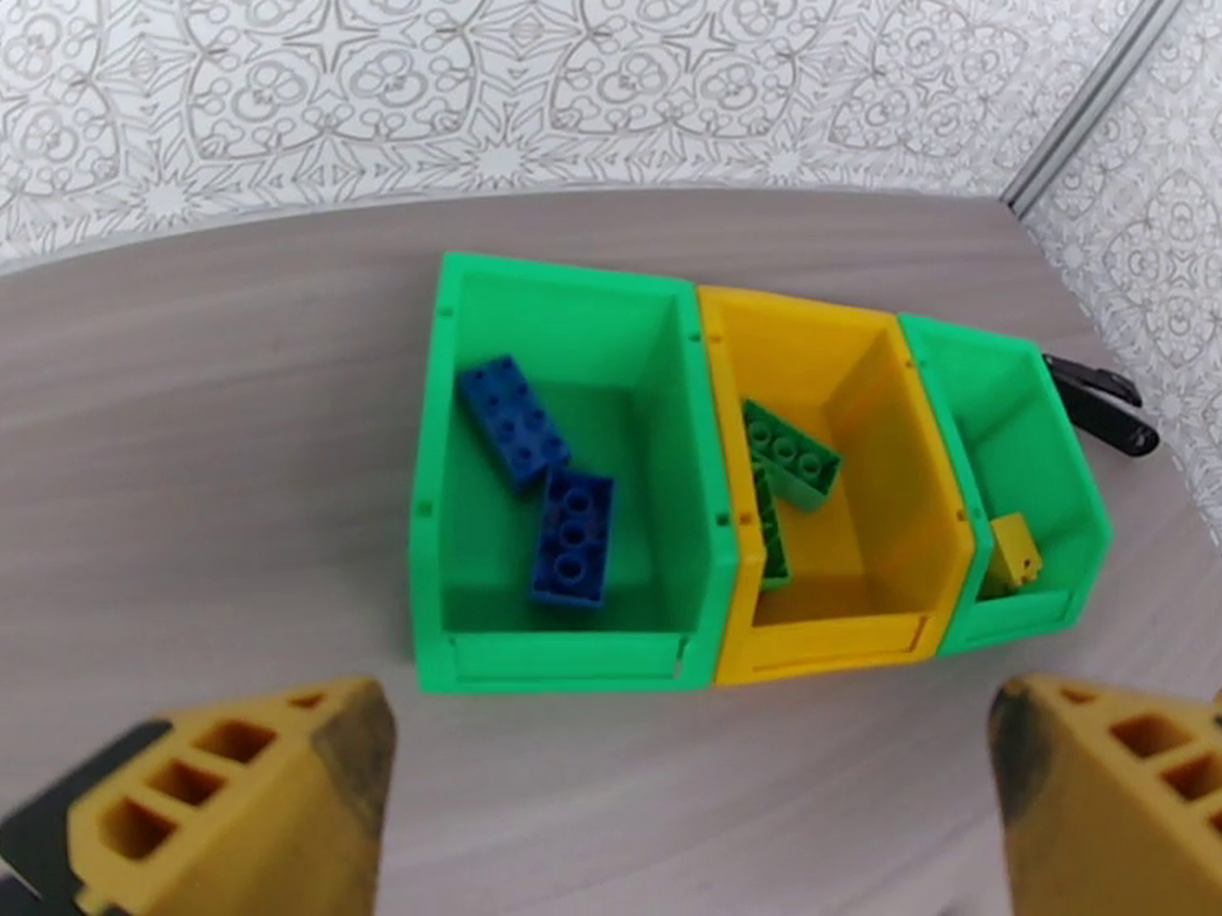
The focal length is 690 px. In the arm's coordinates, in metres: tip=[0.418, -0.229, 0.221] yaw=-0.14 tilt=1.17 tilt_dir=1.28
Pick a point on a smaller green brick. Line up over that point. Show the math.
Smaller green brick: at (800, 462)
Spot straight below the gripper: (519, 800)
Error right in the picture ≈ 0.128 m
Error up in the picture ≈ 0.177 m
Picture right, in the arm's axes = (cos(yaw), sin(yaw)) = (cos(-0.14), sin(-0.14)) = (0.990, -0.140)
Picture up, in the arm's axes = (-sin(yaw), cos(yaw)) = (0.140, 0.990)
Move = error right × picture right + error up × picture up = 0.128 × (0.990, -0.140) + 0.177 × (0.140, 0.990) = (0.151, 0.157) m
Target = tip + move = (0.418, -0.229) + (0.151, 0.157) = (0.569, -0.072) m
Length of the move = √(0.151² + 0.157²) = 0.218 m
Already lined up (within 0.02 m)? 0.218 ≥ 0.02, so no
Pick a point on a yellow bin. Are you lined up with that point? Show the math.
Yellow bin: at (882, 556)
Spot straight below the gripper: (519, 800)
Error right in the picture ≈ 0.176 m
Error up in the picture ≈ 0.130 m
Picture right, in the arm's axes = (cos(yaw), sin(yaw)) = (cos(-0.14), sin(-0.14)) = (0.990, -0.140)
Picture up, in the arm's axes = (-sin(yaw), cos(yaw)) = (0.140, 0.990)
Move = error right × picture right + error up × picture up = 0.176 × (0.990, -0.140) + 0.130 × (0.140, 0.990) = (0.192, 0.104) m
Target = tip + move = (0.418, -0.229) + (0.192, 0.104) = (0.610, -0.125) m
Length of the move = √(0.192² + 0.104²) = 0.218 m
Lined up (within 0.02 m)? 0.218 ≥ 0.02, so no
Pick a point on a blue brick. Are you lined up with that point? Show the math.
Blue brick: at (502, 403)
Spot straight below the gripper: (519, 800)
Error right in the picture ≈ -0.028 m
Error up in the picture ≈ 0.180 m
Picture right, in the arm's axes = (cos(yaw), sin(yaw)) = (cos(-0.14), sin(-0.14)) = (0.990, -0.140)
Picture up, in the arm's axes = (-sin(yaw), cos(yaw)) = (0.140, 0.990)
Move = error right × picture right + error up × picture up = -0.028 × (0.990, -0.140) + 0.180 × (0.140, 0.990) = (-0.003, 0.182) m
Target = tip + move = (0.418, -0.229) + (-0.003, 0.182) = (0.415, -0.047) m
Length of the move = √((-0.003)² + 0.182²) = 0.182 m
Lined up (within 0.02 m)? 0.182 ≥ 0.02, so no
